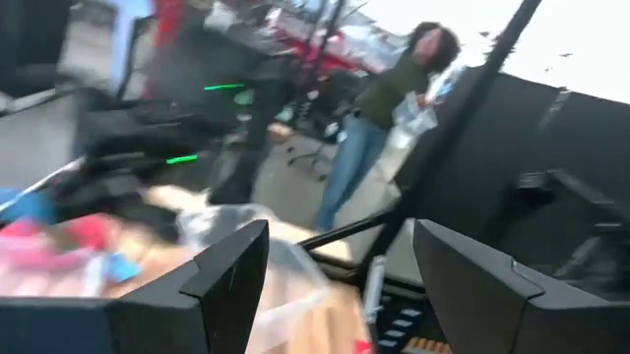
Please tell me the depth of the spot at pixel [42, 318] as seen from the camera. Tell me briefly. Somewhere near 0.03 m.
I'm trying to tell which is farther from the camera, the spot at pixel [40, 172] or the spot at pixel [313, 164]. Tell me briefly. The spot at pixel [313, 164].
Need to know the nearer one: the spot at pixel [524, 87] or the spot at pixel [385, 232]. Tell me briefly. The spot at pixel [385, 232] is the nearer one.
